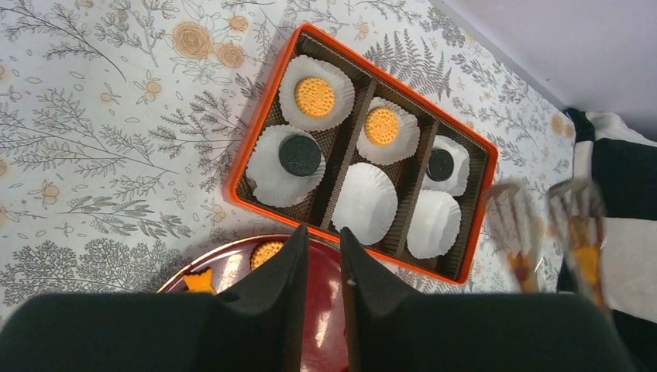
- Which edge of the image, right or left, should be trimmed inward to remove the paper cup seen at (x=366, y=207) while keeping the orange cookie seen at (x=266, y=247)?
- right
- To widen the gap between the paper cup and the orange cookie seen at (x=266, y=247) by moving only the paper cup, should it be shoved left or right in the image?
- right
